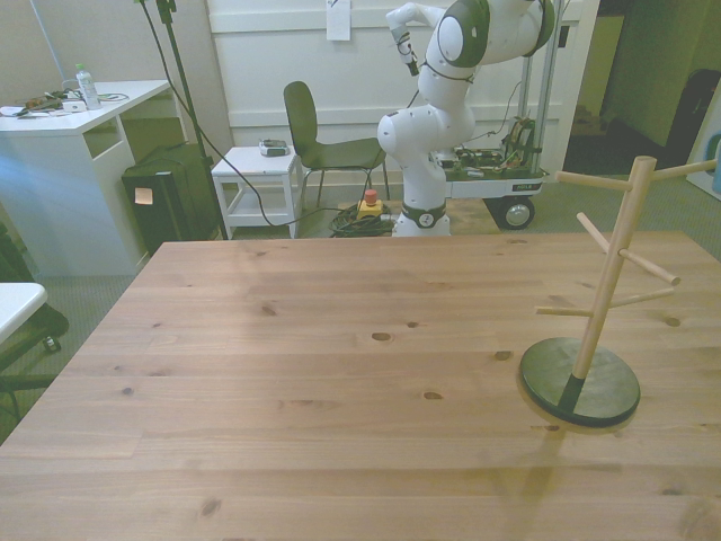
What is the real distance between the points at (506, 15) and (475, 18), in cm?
5.6
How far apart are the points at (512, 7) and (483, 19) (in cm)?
5.1
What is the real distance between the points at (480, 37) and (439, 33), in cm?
7.8
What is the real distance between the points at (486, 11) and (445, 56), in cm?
9.8
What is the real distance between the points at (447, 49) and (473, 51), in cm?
4.6
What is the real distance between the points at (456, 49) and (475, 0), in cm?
7.4
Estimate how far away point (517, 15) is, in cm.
72.5
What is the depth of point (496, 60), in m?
0.78
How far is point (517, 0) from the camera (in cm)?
69.3
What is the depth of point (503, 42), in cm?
74.0
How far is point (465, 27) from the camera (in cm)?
71.2
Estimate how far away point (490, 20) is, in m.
0.71
